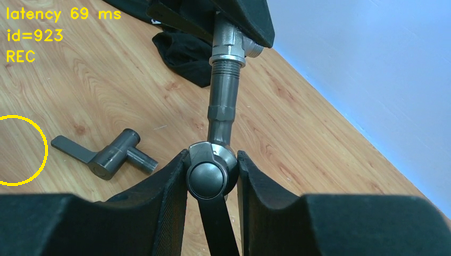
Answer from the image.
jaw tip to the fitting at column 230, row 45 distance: 7 cm.
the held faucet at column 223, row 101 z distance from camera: 15 cm.
